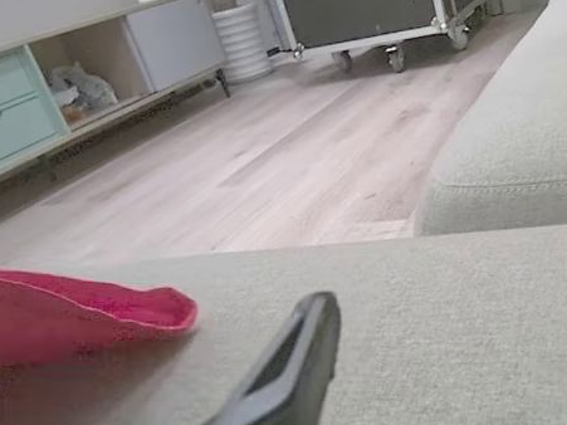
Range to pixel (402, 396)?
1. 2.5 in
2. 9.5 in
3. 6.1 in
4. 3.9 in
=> 2
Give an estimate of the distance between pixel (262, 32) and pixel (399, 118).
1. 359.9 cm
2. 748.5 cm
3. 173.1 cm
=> 3
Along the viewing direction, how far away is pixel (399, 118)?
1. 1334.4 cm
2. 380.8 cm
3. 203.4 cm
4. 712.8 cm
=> 3
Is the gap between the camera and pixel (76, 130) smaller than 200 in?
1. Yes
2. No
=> 1
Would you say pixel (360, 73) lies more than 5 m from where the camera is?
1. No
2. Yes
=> 1
